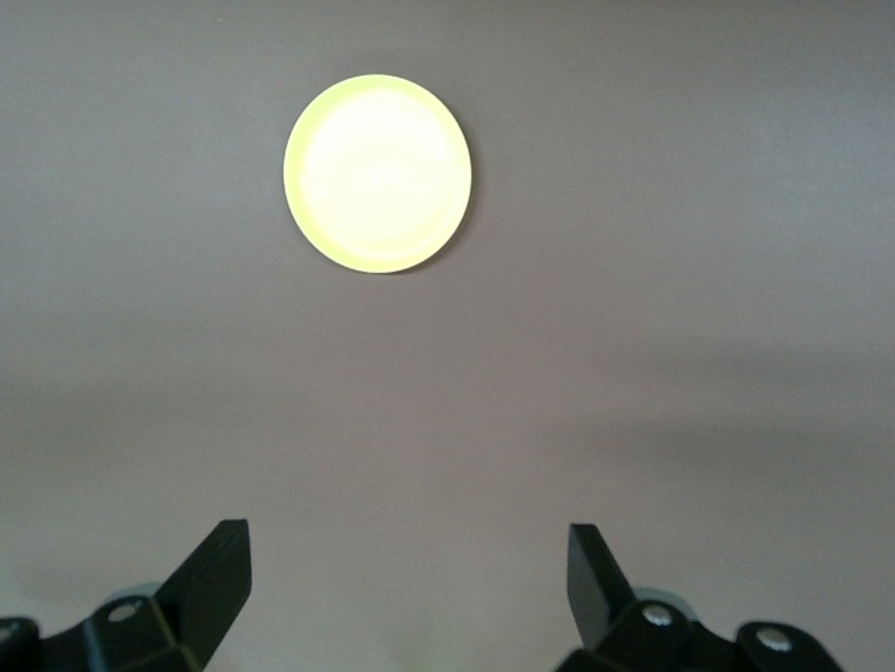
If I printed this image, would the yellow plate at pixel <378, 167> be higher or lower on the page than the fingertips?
The yellow plate at pixel <378, 167> is higher in the image.
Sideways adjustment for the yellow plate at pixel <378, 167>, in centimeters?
5.8 centimeters left, approximately.
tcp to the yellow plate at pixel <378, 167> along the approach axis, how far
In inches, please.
Something like 15.6 inches.
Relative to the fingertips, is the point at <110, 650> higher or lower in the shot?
The point at <110, 650> is lower in the shot.
